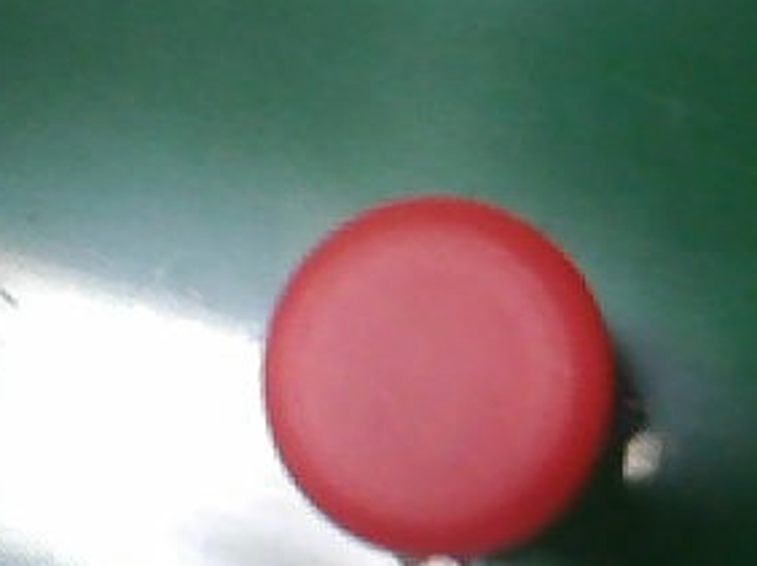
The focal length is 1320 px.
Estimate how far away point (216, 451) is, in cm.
21.6
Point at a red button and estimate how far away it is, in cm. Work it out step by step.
Position in the image: (438, 366)
Endpoints: (438, 197), (438, 553)
Span in pixels = 553 - 197 = 356 px
True span ~ 3.5 cm
Depth = focal length * true span / span in pixels = 1320 * 3.5 / 356 = 13.0 cm
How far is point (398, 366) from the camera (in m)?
0.128
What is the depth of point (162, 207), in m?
0.222
